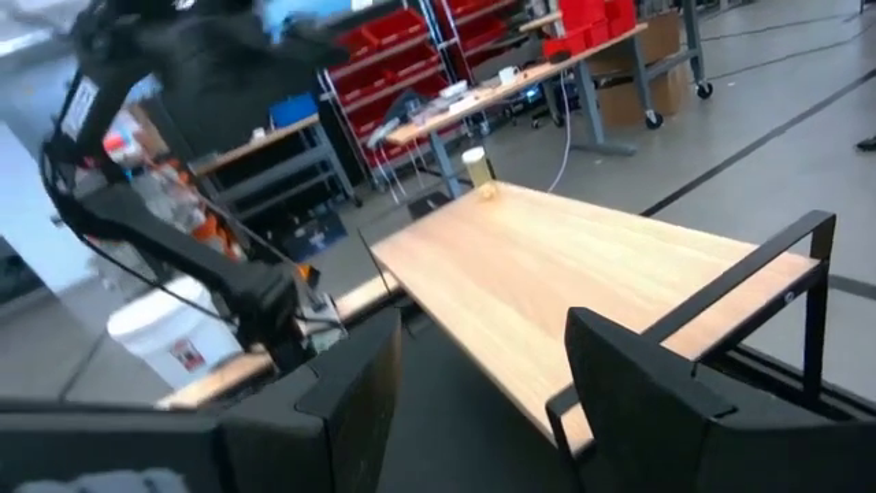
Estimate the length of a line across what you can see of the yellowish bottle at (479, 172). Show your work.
True size ≈ 6.4 cm
Edge pixels: (472, 150), (487, 198)
Apparent size = √((487 − 472)² + (198 − 150)²) = 50 px
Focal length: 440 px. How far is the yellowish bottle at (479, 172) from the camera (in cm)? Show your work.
Distance from the camera = focal length × true size / apparent size = 440 × 6.4 / 50 = 56.3 cm
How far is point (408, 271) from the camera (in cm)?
47.0
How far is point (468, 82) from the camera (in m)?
3.013
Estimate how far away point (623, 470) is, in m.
0.080
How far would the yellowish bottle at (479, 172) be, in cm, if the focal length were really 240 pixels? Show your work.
Distance from the camera = focal length × true size / apparent size = 240 × 6.4 / 50 = 30.7 cm
